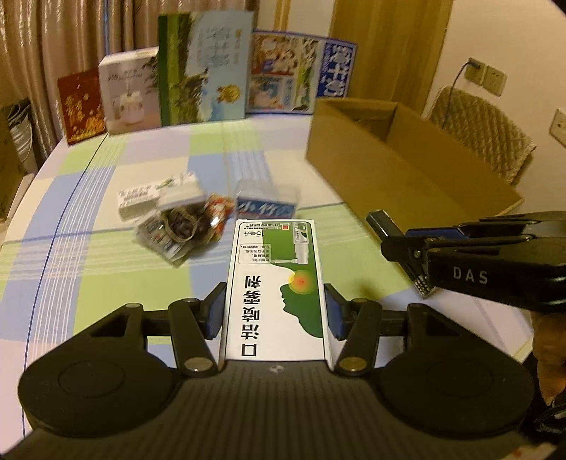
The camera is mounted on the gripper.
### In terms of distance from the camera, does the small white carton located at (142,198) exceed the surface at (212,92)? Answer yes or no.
no

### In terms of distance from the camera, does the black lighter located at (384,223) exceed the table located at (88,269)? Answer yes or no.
no

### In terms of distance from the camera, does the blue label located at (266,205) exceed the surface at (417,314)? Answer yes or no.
yes

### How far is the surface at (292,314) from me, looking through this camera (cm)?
13.0 cm

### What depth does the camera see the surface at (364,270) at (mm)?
325 mm

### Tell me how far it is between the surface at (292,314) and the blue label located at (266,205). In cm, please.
21.7 cm

